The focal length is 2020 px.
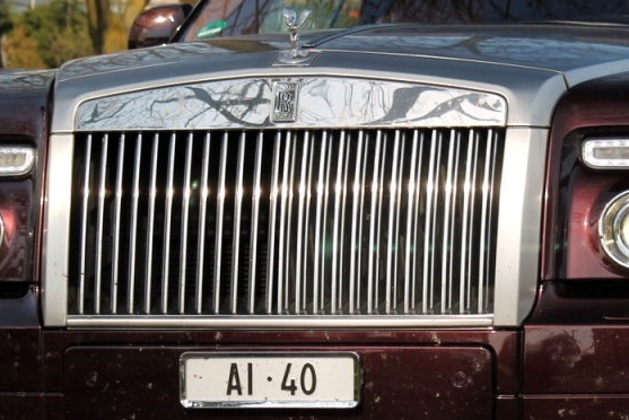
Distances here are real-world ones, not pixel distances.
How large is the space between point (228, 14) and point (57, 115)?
1.65m

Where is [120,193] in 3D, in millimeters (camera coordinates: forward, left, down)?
(4303, 409, -35)

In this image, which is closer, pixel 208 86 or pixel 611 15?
pixel 208 86

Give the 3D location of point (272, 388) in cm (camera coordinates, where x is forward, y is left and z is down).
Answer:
(413, 8, 36)

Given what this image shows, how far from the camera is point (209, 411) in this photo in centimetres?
416

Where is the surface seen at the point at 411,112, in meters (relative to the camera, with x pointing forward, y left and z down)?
(4.16, -0.20, -0.20)

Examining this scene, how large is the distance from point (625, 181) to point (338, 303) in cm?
63

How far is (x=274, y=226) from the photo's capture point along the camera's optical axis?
419cm

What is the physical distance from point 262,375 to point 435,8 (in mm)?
1691

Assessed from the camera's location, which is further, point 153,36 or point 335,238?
point 153,36

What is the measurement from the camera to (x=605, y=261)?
13.2ft

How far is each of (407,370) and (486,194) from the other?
0.39 meters

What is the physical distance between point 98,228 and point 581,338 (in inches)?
41.5

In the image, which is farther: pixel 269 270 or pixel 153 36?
pixel 153 36

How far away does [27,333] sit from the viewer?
4.29 m

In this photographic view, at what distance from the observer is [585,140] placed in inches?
160

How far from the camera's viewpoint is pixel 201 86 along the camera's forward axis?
170 inches

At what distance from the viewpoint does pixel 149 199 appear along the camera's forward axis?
428 centimetres

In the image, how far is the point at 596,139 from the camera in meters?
4.08

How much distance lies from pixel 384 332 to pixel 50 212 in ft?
2.56

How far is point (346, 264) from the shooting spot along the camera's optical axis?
163 inches
